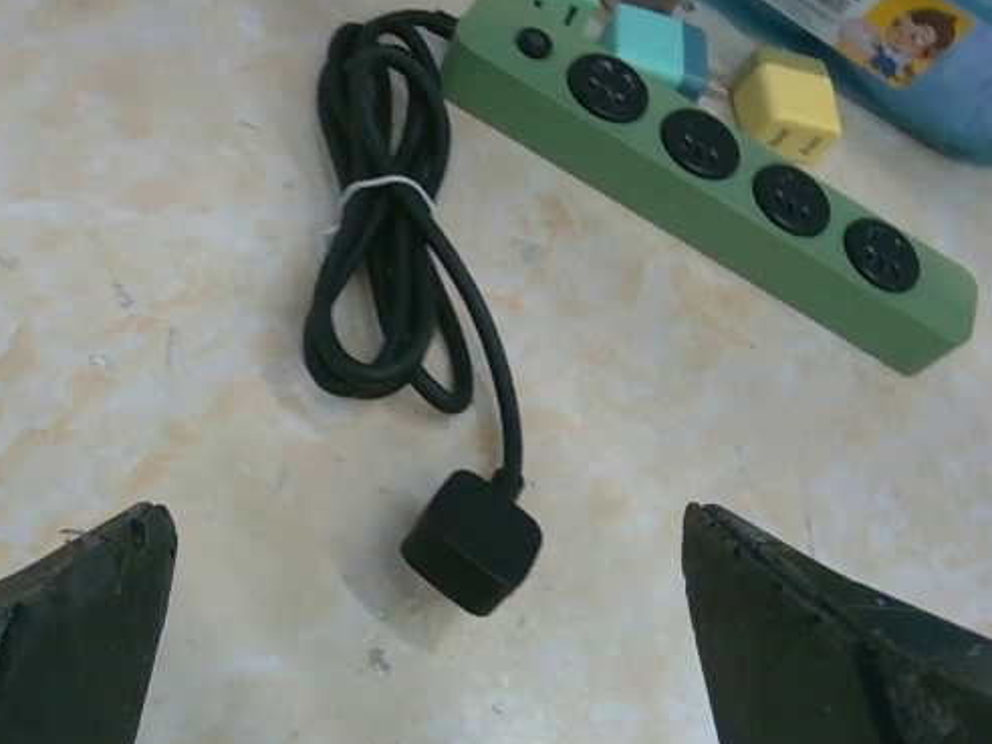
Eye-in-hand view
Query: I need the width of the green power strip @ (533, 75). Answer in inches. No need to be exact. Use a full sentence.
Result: In reality, the green power strip @ (533, 75) is 2 in wide.
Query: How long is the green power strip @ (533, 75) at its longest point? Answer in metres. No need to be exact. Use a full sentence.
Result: The longest side of the green power strip @ (533, 75) is approximately 0.24 m.
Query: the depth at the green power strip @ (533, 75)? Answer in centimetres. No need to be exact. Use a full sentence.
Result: The range from the camera to the green power strip @ (533, 75) is 35 cm.
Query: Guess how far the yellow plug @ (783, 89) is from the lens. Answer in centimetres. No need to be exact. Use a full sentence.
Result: The camera is separated from the yellow plug @ (783, 89) by 40 cm.
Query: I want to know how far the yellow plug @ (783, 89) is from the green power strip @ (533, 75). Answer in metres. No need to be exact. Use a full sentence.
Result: The distance separating the yellow plug @ (783, 89) and the green power strip @ (533, 75) is roughly 0.13 m.
